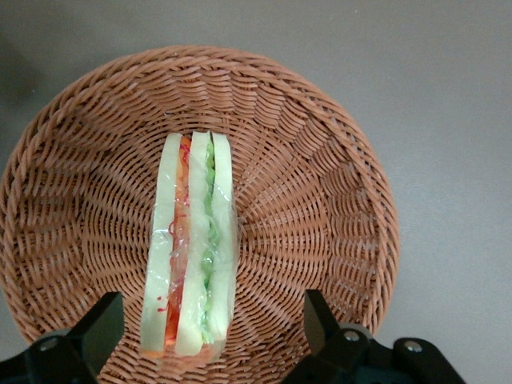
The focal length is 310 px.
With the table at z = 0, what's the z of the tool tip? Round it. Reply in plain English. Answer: To bring its tips level with the table, the hand must descend 12cm.
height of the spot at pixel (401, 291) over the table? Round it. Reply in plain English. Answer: Measured up from the table, the spot at pixel (401, 291) is at 0cm.
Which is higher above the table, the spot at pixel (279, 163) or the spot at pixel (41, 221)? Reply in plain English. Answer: Of the spot at pixel (279, 163) and the spot at pixel (41, 221), the spot at pixel (41, 221) is higher.
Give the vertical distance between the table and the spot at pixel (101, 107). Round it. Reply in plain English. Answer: Relative to the table, the height of the spot at pixel (101, 107) is 4cm.
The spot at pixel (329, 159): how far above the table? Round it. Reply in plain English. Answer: Relative to the table, the height of the spot at pixel (329, 159) is 4cm.
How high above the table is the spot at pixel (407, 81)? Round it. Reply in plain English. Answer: The spot at pixel (407, 81) is 0cm above the table.
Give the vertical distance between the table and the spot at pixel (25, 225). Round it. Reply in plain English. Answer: Measured up from the table, the spot at pixel (25, 225) is at 5cm.
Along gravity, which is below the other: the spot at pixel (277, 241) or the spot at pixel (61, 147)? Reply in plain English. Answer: Of the spot at pixel (277, 241) and the spot at pixel (61, 147), the spot at pixel (277, 241) is lower.
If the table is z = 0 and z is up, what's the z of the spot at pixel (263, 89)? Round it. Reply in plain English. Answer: Measured up from the table, the spot at pixel (263, 89) is at 5cm.
